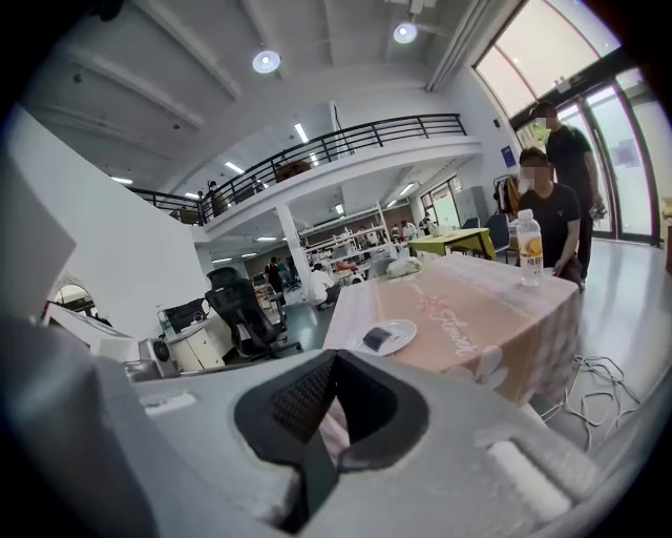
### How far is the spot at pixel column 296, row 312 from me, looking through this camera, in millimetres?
3105 millimetres

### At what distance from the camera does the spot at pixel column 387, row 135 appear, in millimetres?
2991 millimetres

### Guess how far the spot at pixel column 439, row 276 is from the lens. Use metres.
0.564 metres

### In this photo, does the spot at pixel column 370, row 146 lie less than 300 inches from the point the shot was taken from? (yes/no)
yes

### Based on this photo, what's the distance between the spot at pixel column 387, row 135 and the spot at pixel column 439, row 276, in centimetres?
409.2 centimetres

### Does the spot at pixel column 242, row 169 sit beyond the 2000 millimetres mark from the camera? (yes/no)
yes

